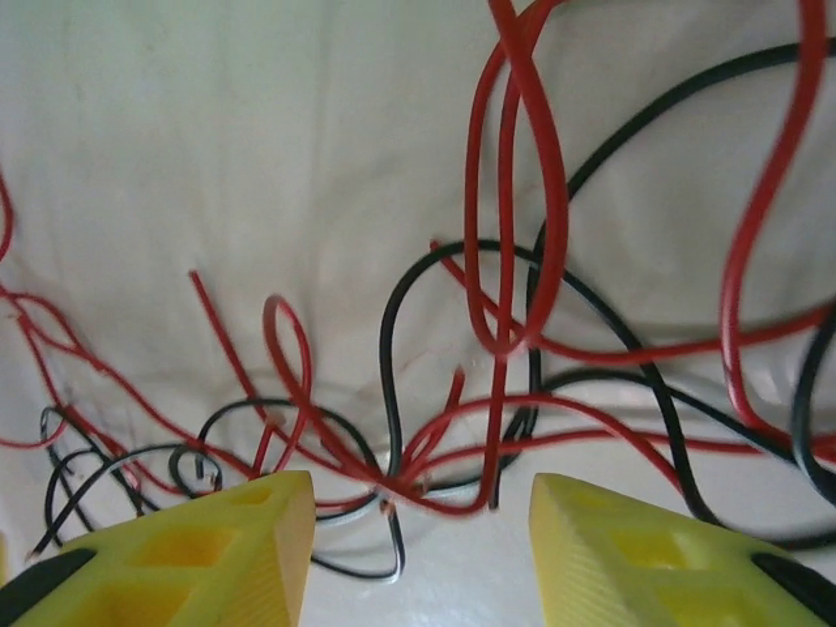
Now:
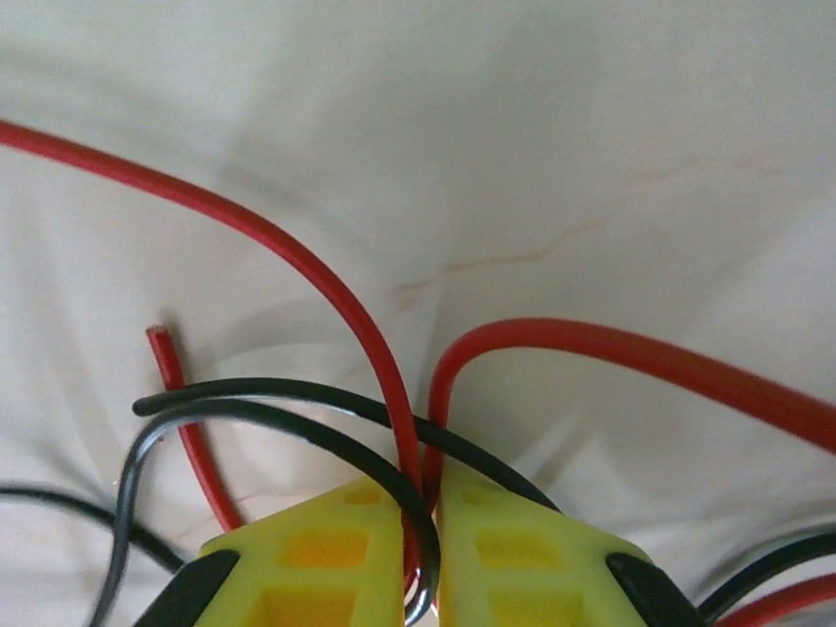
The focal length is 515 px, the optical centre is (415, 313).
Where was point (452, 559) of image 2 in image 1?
on the gripper
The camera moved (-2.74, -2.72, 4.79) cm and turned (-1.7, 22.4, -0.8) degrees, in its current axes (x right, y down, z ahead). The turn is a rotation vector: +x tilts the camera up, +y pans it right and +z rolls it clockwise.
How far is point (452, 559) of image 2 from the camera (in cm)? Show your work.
In image 1: it moves with the camera, so can't triangulate
Estimated depth ≈ 6.3 cm
